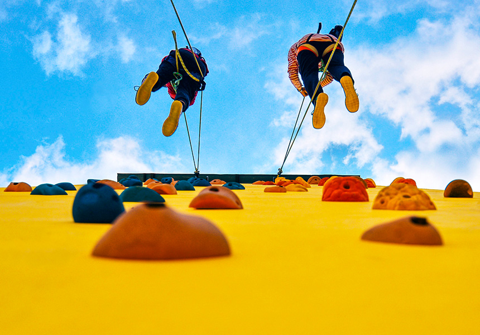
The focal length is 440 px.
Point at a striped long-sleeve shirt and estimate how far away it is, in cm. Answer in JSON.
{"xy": [295, 62], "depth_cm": 357.0}
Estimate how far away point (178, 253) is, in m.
0.996
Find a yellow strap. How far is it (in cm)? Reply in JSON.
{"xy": [181, 60], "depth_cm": 309.0}
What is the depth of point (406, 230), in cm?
106.1
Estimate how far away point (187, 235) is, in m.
1.002
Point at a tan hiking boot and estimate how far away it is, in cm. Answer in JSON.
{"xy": [350, 94], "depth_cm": 278.7}
